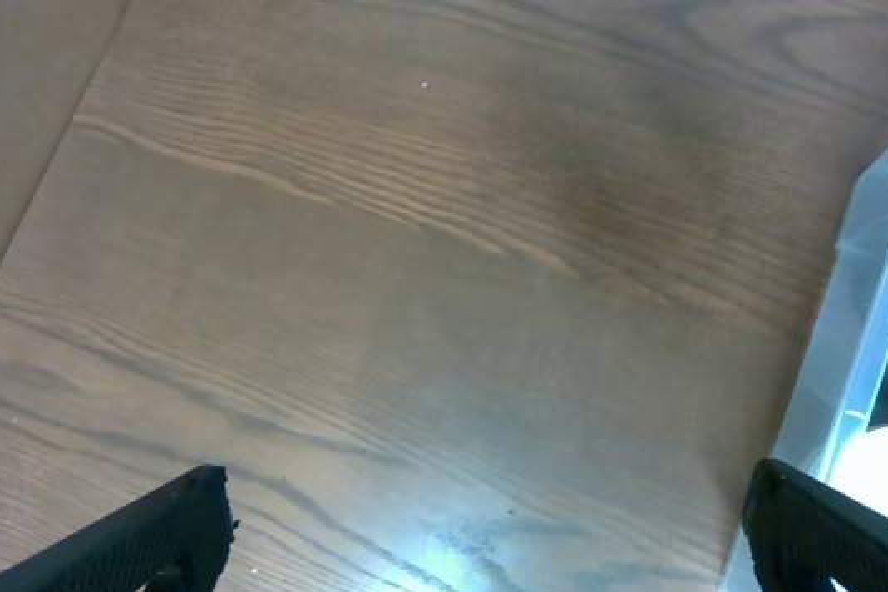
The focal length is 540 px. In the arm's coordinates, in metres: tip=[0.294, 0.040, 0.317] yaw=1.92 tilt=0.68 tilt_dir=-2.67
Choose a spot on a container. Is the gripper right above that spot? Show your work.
Container: pixel (880, 300)
Where the gripper would land: (514, 437)
Gap right in the image ≈ 0.186 m
Gap up in the image ≈ 0.073 m
Image right, in the arm's axes = (cos(yaw), sin(yaw)) = (cos(1.92), sin(1.92)) = (-0.342, 0.940)
Image up, in the arm's axes = (-sin(yaw), cos(yaw)) = (-0.940, -0.342)
Move = gap right × image right + gap up × image up = 0.186 × (-0.342, 0.940) + 0.073 × (-0.940, -0.342) = (-0.132, 0.150) m
Target = tip + move = (0.294, 0.040) + (-0.132, 0.150) = (0.162, 0.190) m
Distance to move = √((-0.132)² + 0.150²) = 0.200 m
Lined up (within 0.02 m)? 0.200 ≥ 0.02, so no
